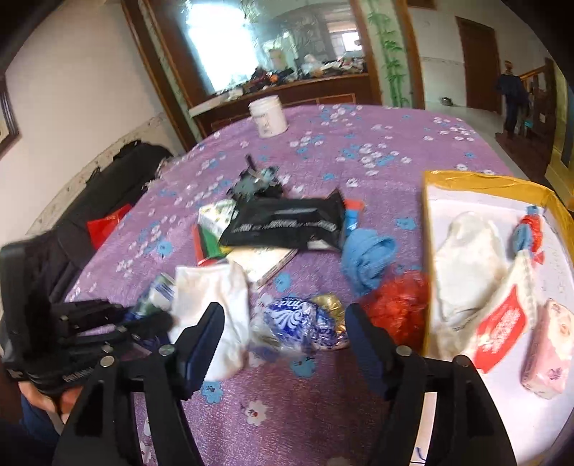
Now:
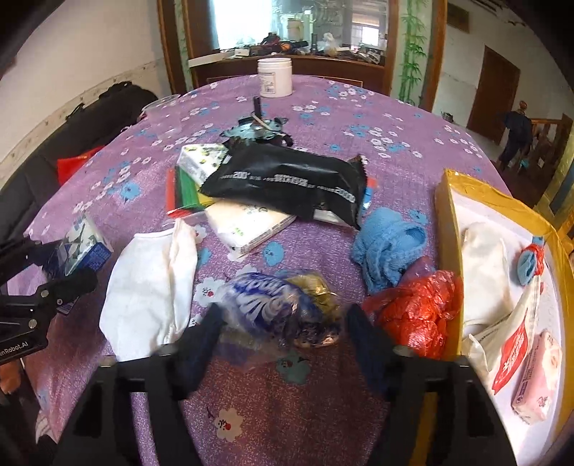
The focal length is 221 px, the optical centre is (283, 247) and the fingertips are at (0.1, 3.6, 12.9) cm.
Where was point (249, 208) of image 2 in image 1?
[259, 250]
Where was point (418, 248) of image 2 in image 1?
[387, 257]
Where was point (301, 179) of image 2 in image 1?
[291, 220]
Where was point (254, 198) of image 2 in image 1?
[260, 241]
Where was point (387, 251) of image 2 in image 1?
[360, 265]
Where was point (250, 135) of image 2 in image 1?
[250, 189]
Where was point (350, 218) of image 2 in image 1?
[334, 244]
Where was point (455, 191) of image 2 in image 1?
[440, 189]
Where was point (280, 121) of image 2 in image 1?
[274, 168]
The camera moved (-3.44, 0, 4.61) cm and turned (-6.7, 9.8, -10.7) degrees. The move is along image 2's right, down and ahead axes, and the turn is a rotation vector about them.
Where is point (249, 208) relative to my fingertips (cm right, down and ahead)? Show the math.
Same point in image 1: (259, 250)
Lens distortion: small
With the camera's turn undone = (259, 250) rotated by (6.7, -9.8, 10.7) degrees = (222, 215)
Shift in x = 222 − 249 = -27 px
Pixels from centre = 222 − 283 = -61 px
Depth = (focal length × move right − pixels from centre × move ahead) / shift = (221 × (-3.44) − (-61) × 4.61) / (-27) = (-760.24 − (-281.21)) / (-27) = -479.03 / (-27) = 17.7 cm
Right of the camera = (x − centre x) × depth / focal length = (249 − 283) × 17.7 / 221 = -2.7 cm
Down from the camera = (y − centre y) × depth / focal length = (208 − 247) × 17.7 / 221 = -3.1 cm
From the fingertips = (right, down, depth) − fingertips = (-2.7, -3.1, 17.7) − (0.1, 3.6, 12.9) = (-2.8, -6.7, 4.8) cm
Between the fingers? no
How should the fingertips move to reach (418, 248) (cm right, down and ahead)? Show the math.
Same point in image 1: (387, 257)
Lens distortion: too large to triangulate
Depth by eye ≈ 12.2 cm
Right of the camera ≈ 8.6 cm
Down from the camera ≈ 0.1 cm
From the fingertips = (right, down, depth) − fingertips = (8.6, 0.1, 12.2) − (0.1, 3.6, 12.9) = (8.5, -3.5, -0.7) cm
Between the fingers? no
